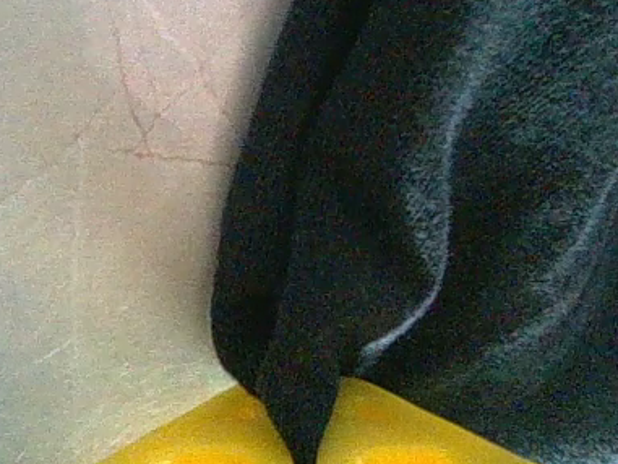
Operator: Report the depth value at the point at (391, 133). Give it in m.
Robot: Roughly 0.073 metres.
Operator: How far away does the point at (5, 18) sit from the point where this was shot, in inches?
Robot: I'd say 2.0 inches.
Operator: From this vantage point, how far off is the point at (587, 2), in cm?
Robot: 8.1 centimetres.
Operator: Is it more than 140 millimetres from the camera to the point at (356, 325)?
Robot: no
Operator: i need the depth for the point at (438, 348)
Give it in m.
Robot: It's 0.102 metres away.
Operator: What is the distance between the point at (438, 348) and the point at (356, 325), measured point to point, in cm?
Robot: Looks like 2.5 centimetres.
